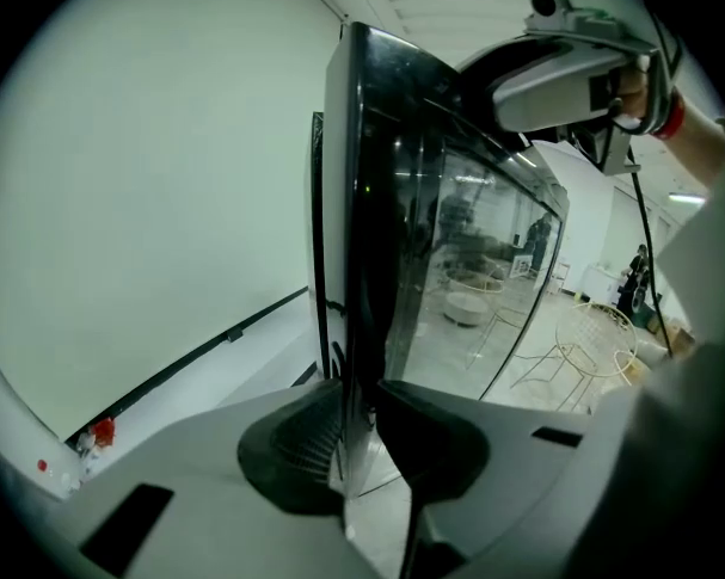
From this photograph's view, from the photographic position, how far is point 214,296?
1.991 feet

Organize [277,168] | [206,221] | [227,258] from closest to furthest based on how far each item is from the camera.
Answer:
[206,221] < [227,258] < [277,168]

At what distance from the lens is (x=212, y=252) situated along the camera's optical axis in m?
0.561

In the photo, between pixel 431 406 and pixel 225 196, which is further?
pixel 225 196

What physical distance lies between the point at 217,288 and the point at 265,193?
1.527ft

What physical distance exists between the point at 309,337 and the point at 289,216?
644mm

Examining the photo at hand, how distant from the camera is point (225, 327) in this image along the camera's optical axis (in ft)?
2.228

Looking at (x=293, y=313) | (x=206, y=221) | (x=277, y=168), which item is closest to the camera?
(x=206, y=221)

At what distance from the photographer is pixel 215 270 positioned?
23.28 inches

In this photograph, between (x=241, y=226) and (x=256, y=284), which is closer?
(x=241, y=226)

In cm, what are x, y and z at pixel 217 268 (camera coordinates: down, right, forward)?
(-8.6, -57.1, 59.9)

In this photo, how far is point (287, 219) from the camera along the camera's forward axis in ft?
2.857

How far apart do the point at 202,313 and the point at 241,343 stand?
0.271 meters

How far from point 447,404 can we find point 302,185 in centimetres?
110.2

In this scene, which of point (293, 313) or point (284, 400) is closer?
point (284, 400)

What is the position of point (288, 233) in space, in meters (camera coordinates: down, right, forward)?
(-0.302, -0.396, 0.905)

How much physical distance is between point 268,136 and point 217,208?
404mm

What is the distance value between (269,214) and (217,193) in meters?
0.263

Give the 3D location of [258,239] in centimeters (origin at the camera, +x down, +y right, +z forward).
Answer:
(-23.2, -47.7, 74.7)

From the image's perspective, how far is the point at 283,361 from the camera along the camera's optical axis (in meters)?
0.759

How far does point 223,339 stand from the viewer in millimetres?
755

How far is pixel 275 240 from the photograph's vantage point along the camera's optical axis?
33.05 inches

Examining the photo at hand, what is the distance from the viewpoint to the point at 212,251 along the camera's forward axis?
0.560 m
